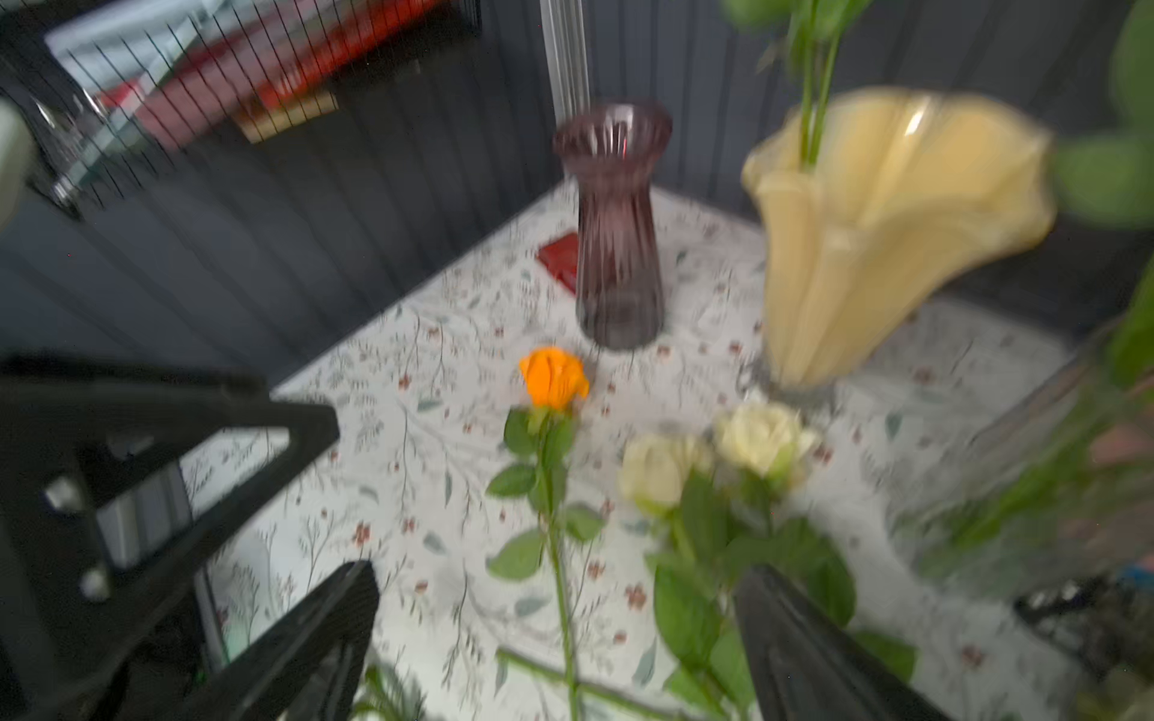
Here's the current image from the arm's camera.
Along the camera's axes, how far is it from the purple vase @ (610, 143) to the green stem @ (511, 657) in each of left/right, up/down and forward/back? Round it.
8cm to the left / 38cm down / 5cm back
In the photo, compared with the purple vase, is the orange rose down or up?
Down
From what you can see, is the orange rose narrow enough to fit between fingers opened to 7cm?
Yes
